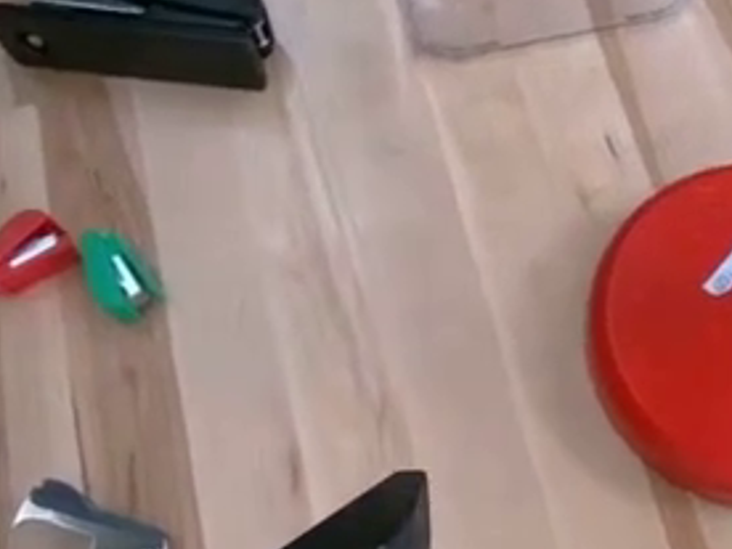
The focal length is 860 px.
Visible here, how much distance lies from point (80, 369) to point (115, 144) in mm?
110

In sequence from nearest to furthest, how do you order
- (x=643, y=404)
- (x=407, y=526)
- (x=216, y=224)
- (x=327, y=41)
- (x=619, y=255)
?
(x=407, y=526)
(x=643, y=404)
(x=619, y=255)
(x=216, y=224)
(x=327, y=41)

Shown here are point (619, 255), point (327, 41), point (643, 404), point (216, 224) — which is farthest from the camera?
point (327, 41)

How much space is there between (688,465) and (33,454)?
0.875 ft

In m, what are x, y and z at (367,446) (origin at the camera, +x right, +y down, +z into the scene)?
(0.002, 0.071, 0.356)

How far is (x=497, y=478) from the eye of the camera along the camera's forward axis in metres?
0.342

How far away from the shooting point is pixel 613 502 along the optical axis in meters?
0.329

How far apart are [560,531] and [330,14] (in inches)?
10.88

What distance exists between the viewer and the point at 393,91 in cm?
42.5

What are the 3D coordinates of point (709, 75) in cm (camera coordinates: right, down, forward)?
(16.6, -9.7, 40.2)

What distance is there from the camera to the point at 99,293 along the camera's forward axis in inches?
15.27

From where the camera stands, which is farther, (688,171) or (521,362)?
(688,171)

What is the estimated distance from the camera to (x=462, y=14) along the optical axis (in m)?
0.409

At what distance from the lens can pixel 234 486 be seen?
1.177 feet

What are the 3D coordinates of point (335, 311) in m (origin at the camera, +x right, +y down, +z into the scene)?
(-0.011, 0.017, 0.383)

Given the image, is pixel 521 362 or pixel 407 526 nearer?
pixel 407 526

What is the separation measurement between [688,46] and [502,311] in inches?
6.57

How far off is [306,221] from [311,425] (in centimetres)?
9.5

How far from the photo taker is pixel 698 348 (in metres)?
0.322

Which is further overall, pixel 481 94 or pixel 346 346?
pixel 481 94

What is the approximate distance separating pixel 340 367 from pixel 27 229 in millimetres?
146

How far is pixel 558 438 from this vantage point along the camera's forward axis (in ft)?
1.128

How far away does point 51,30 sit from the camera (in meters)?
0.437
